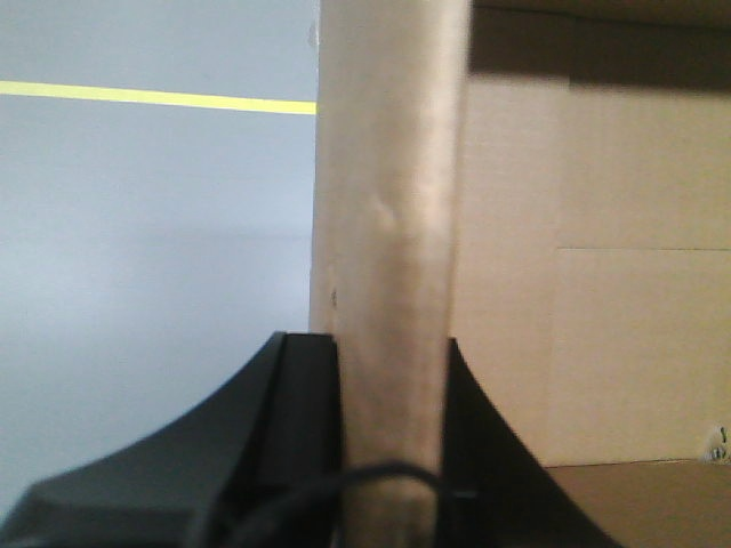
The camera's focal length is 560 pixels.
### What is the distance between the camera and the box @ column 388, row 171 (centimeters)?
About 7.5 centimeters.

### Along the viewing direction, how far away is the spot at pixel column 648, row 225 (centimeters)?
About 33.9 centimeters.

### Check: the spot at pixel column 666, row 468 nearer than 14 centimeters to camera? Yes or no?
No.

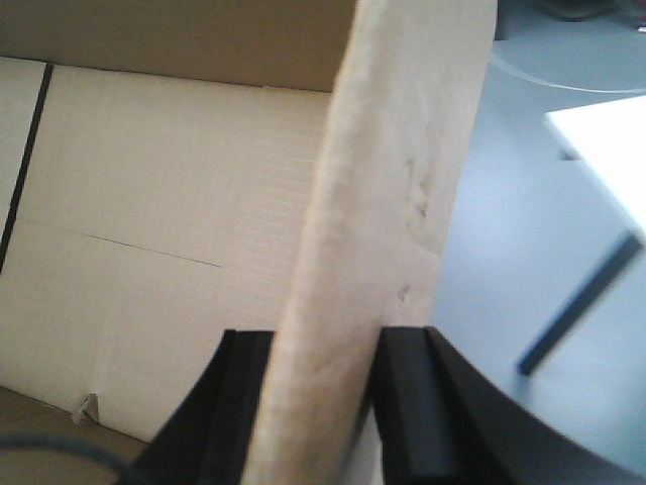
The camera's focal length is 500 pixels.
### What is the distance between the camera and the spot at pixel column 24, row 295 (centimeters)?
About 40.7 centimeters.

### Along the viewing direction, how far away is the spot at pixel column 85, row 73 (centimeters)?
About 40.6 centimeters.

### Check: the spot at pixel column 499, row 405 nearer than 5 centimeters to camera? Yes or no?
No.

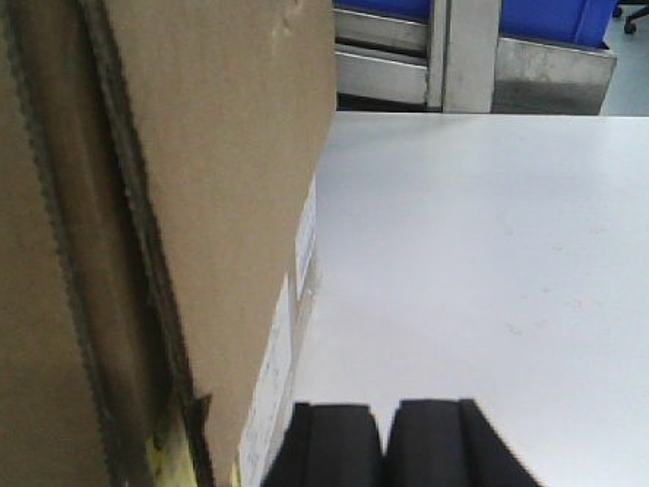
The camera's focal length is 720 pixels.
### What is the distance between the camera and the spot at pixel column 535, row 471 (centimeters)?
About 33.2 centimeters.

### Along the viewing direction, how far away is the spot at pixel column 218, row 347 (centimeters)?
About 16.8 centimeters.

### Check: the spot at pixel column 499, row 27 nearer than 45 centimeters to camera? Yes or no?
No.

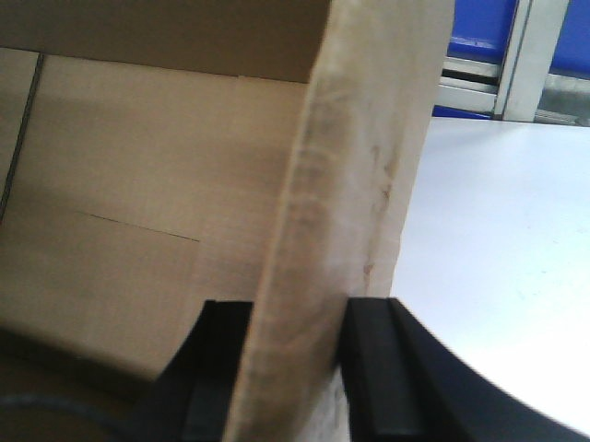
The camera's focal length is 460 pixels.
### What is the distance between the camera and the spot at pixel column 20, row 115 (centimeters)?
About 42.1 centimeters.

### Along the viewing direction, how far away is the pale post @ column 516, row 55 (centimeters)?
About 73.0 centimeters.

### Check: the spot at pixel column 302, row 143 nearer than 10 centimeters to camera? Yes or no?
Yes.

